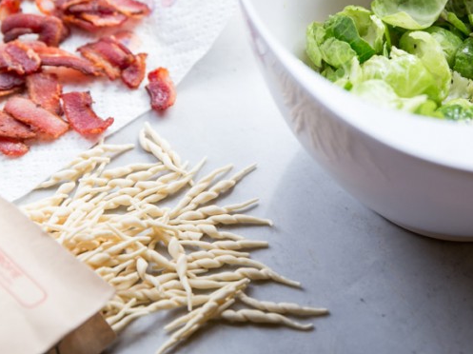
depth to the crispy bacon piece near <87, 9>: 83.6 centimetres
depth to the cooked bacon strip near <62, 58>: 80.4 centimetres
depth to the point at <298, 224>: 71.3 centimetres
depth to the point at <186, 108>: 78.3 centimetres
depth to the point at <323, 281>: 68.5 centimetres
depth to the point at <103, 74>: 80.5 centimetres
